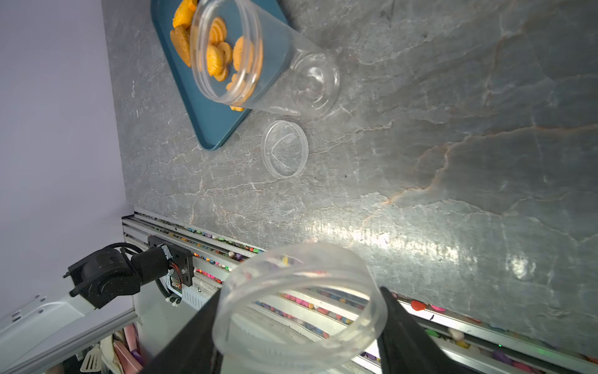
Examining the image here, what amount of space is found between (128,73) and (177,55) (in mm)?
248

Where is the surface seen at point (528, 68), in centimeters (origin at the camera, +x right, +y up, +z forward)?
(15.4, 7.1, 14.1)

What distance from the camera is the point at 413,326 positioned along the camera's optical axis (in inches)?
2.67

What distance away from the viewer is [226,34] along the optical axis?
297 millimetres

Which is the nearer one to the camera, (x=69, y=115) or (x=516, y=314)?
(x=516, y=314)

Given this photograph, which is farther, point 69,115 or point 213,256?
point 69,115

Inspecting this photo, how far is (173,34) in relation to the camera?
1.076 feet

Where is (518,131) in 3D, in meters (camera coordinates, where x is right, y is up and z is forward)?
(0.153, 0.033, 0.147)

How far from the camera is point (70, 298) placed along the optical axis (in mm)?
337

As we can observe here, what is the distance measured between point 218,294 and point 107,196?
2.453ft

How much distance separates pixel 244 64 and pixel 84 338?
88.5 centimetres

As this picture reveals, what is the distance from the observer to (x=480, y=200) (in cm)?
16.3

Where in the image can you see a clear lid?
(300, 292)

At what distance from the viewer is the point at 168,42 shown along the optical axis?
0.39 m

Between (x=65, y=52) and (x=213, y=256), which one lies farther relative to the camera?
(x=65, y=52)

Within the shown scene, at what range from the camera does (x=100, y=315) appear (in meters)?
0.63

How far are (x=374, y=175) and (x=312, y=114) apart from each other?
9.2 centimetres

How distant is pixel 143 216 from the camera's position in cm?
60.2
